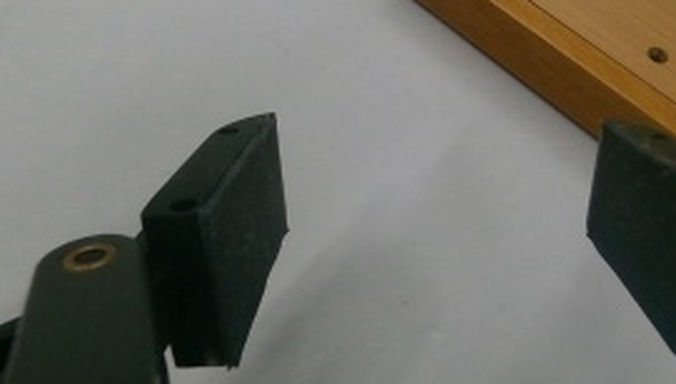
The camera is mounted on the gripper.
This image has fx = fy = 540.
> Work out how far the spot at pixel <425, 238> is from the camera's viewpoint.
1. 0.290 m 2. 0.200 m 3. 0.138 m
3. 0.138 m
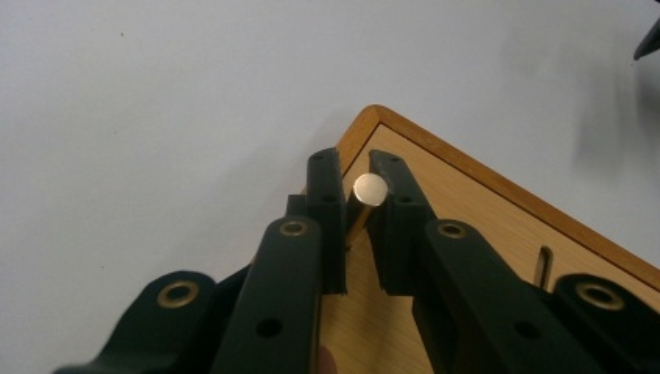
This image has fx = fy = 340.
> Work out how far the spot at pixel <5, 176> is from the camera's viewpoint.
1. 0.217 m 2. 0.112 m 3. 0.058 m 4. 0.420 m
2. 0.112 m
